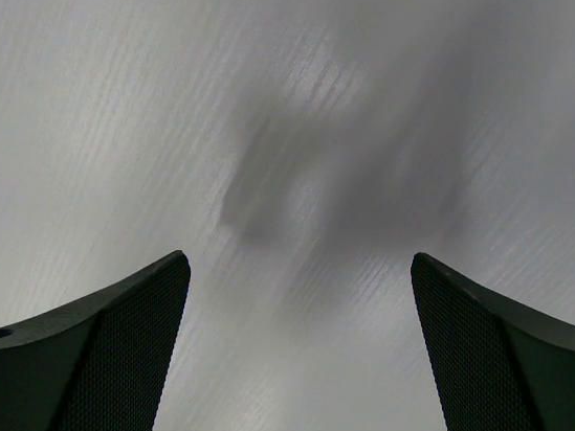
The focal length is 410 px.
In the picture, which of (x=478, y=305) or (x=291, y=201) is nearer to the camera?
(x=478, y=305)

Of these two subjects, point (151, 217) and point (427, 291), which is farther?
point (151, 217)

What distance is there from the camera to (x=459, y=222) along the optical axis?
0.507 ft

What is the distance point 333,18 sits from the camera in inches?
5.45

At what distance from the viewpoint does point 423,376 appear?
7.14 inches

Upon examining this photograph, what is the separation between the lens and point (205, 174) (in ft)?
0.547

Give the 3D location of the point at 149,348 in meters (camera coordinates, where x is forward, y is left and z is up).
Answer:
(0.115, 0.038, -0.037)

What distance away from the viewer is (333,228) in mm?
165

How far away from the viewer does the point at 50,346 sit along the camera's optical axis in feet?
0.238

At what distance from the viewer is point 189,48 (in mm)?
151

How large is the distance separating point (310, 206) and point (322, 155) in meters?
0.021

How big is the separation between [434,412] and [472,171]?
11.5cm

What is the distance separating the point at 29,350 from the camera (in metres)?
0.067

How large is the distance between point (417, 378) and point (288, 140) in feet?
0.394

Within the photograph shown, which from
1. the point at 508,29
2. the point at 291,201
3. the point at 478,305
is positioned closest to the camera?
the point at 478,305

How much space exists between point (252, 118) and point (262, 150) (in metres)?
0.012

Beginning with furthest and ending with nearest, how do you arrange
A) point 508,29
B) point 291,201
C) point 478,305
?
point 291,201 > point 508,29 > point 478,305

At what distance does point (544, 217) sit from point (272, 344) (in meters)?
0.126

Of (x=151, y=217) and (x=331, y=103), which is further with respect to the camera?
(x=151, y=217)

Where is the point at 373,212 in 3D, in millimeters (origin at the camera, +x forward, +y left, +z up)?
(160, -34, 1)

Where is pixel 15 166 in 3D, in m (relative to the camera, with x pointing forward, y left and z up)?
(0.182, 0.119, 0.021)

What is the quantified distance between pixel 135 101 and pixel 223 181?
46 millimetres

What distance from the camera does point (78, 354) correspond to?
0.080 metres
